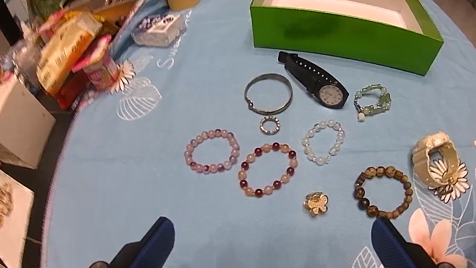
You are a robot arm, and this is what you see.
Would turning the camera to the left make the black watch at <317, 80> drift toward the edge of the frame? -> yes
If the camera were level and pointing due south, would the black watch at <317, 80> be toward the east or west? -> west
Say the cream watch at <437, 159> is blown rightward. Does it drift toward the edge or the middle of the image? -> the edge
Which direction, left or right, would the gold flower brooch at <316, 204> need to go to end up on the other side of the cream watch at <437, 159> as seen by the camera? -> right
